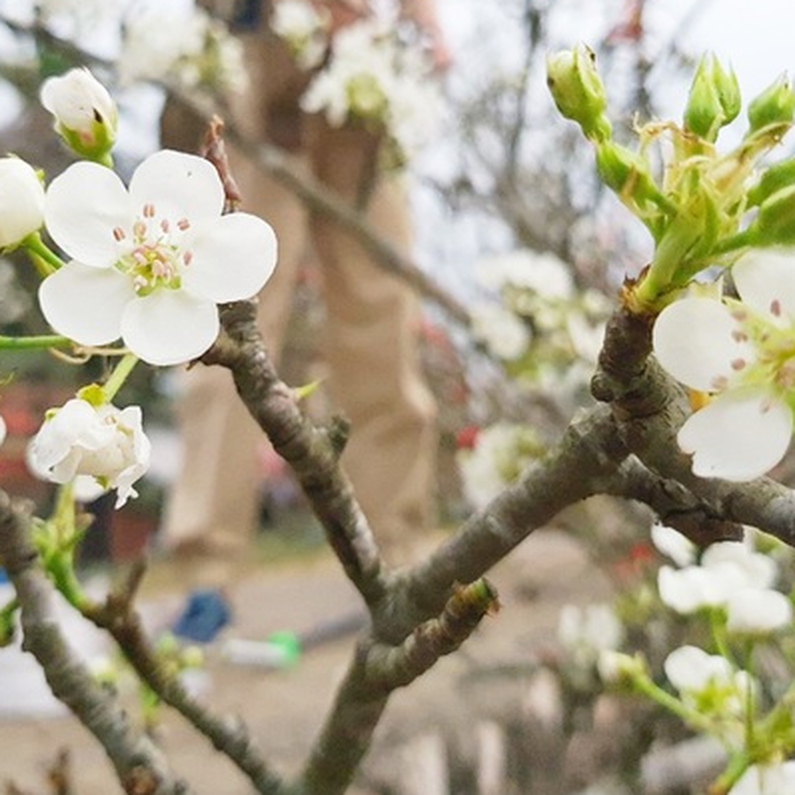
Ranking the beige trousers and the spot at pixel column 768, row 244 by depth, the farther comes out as the beige trousers.
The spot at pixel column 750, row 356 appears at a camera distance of 612 millimeters.
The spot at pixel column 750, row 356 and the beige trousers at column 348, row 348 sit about 2200 millimeters from each other.
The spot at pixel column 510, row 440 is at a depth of 2215 millimeters.
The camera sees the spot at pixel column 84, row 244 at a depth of 671 millimeters.
